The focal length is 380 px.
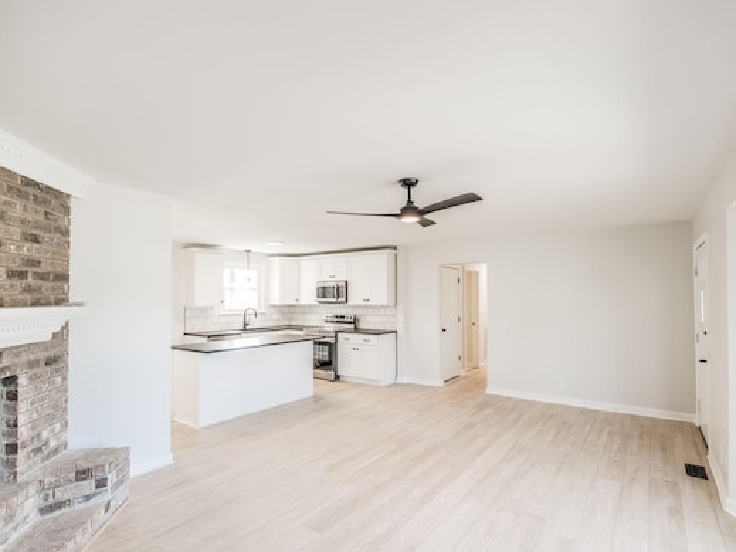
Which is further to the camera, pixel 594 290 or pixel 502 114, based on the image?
pixel 594 290

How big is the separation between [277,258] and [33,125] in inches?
230

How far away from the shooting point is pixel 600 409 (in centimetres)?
477

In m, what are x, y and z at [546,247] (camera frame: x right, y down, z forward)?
(2.56, -0.40, 5.30)

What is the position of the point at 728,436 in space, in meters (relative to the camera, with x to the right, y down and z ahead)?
(2.52, 1.12, 2.47)

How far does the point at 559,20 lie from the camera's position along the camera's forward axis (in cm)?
126

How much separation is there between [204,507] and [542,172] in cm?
342

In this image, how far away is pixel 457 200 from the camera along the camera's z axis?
2846mm

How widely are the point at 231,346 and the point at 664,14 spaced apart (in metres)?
4.76

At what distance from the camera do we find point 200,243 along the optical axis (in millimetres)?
6705

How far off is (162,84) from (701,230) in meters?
4.61

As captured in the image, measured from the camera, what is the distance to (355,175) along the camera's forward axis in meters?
2.86

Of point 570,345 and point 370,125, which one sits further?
point 570,345

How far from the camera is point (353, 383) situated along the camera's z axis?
6587 millimetres

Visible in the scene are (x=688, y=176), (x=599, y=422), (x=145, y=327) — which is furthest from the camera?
(x=599, y=422)

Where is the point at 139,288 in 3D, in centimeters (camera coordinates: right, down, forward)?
(-192, 12, 338)

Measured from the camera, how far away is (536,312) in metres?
5.34

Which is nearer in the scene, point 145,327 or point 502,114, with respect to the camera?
point 502,114

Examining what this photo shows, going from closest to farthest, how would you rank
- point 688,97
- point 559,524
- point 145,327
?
1. point 688,97
2. point 559,524
3. point 145,327

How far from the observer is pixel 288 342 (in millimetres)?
5391

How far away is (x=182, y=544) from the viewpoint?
7.65 feet

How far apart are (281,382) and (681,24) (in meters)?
5.23

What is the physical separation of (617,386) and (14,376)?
5887 mm
